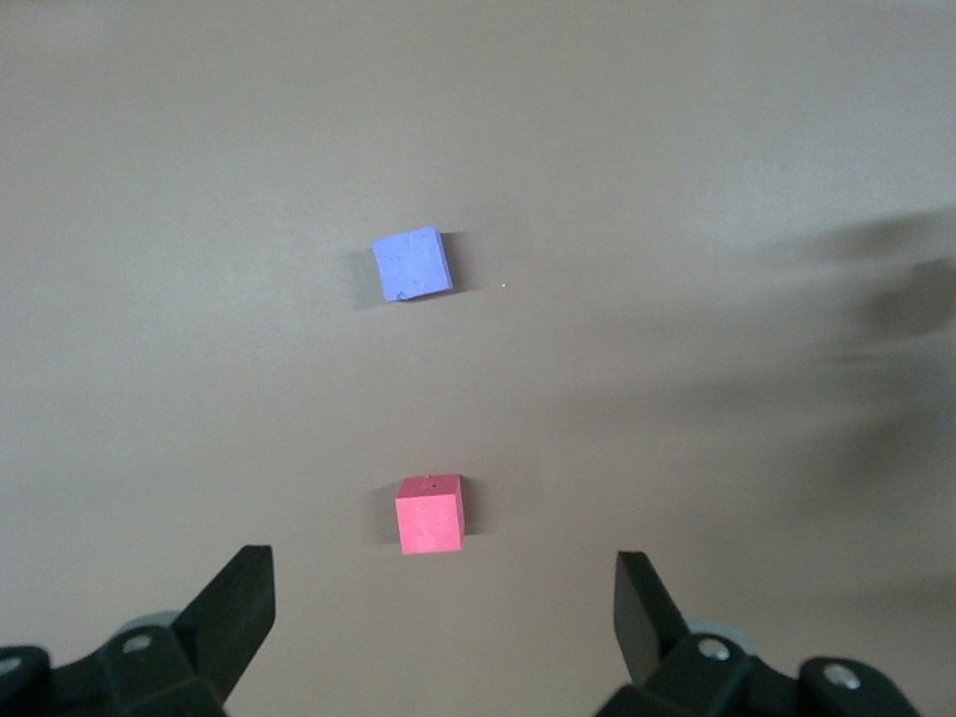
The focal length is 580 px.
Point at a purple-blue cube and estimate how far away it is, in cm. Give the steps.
Location: (411, 265)
Endpoints: (379, 272), (449, 257)
Size in the image = sqrt((449 - 379)**2 + (272 - 257)**2) = 72 px
Physical size ~ 6.7 cm
Depth = focal length * physical size / size in the image = 580 * 6.7 / 72 = 54.0 cm
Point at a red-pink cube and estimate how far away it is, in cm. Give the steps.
Location: (430, 516)
Endpoints: (426, 477), (433, 553)
Size in the image = sqrt((433 - 426)**2 + (553 - 477)**2) = 76 px
Physical size ~ 7.6 cm
Depth = focal length * physical size / size in the image = 580 * 7.6 / 76 = 58.0 cm
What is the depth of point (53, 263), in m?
0.604
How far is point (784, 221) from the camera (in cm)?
58.3
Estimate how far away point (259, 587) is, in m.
0.143
